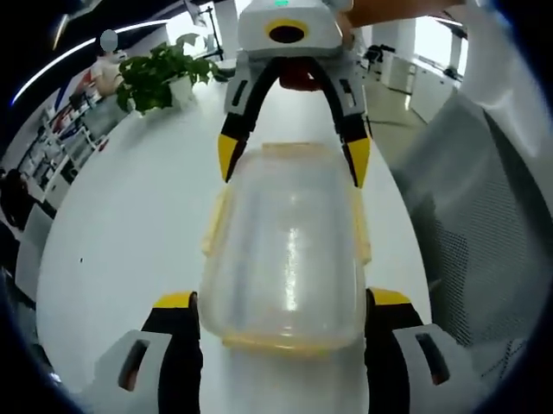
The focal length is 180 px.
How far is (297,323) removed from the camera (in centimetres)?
13.9

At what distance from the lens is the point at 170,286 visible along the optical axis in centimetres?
17.7

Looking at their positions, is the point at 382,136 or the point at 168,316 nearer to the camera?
the point at 168,316

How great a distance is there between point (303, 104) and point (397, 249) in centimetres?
37.9

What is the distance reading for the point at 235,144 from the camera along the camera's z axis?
160 millimetres

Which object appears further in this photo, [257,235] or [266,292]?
[257,235]

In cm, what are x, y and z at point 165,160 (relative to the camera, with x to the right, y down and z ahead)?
(-24.6, -10.0, 32.6)

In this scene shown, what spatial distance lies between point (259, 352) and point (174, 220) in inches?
8.12

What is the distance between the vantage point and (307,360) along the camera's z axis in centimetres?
14.6

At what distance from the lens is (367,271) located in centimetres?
17.0

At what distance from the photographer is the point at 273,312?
0.483ft

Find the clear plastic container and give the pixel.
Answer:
(285,250)

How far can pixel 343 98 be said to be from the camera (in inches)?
5.01

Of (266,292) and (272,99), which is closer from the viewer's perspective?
(266,292)

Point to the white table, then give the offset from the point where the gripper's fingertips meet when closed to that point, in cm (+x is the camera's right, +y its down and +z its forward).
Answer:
(130, 233), offset (-24.9, -0.8, 10.3)

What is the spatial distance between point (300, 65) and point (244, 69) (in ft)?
0.172

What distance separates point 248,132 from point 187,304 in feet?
0.496

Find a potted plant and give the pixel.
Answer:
(160, 69)

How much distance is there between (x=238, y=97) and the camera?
0.142m

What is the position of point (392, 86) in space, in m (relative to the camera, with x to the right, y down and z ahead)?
(2.056, -2.236, 2.352)
